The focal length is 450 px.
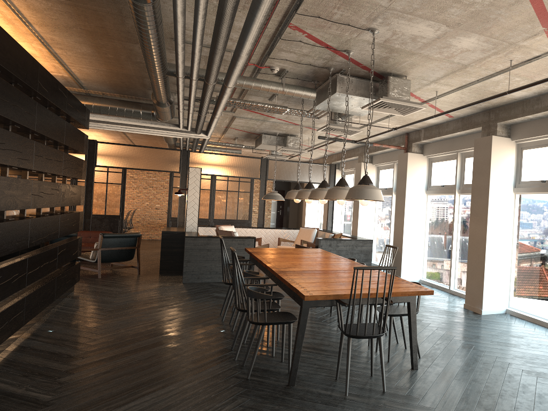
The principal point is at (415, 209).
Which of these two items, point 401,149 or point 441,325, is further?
point 401,149

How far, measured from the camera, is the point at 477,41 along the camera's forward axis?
4.16 meters

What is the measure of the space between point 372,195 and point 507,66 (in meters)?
2.18

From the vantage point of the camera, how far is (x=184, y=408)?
10.3 ft

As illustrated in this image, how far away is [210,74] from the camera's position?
14.3 ft

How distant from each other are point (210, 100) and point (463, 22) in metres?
3.45

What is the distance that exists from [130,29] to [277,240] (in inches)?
315

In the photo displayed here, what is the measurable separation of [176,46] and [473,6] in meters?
2.43

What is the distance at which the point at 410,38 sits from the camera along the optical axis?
4.18 m

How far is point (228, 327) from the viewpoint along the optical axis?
5.21 meters

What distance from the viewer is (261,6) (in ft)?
9.06

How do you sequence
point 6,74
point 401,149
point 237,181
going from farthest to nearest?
point 237,181, point 401,149, point 6,74

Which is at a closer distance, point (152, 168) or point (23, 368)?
point (23, 368)

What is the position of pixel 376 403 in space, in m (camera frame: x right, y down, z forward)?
(-0.29, 1.48, 3.41)

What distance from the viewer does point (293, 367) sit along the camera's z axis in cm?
364

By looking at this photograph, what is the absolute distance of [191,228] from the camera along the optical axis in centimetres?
888

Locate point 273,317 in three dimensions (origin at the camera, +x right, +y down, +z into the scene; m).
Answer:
(-1.27, 0.96, 4.00)

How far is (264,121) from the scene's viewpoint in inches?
350

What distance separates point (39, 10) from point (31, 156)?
4.45 ft

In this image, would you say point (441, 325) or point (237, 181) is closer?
point (441, 325)

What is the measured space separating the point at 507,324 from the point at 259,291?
11.4 ft

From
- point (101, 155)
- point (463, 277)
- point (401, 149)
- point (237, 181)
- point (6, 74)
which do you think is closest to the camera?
point (6, 74)

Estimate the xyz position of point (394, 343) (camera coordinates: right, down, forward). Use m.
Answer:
(-0.23, 1.48, 4.96)
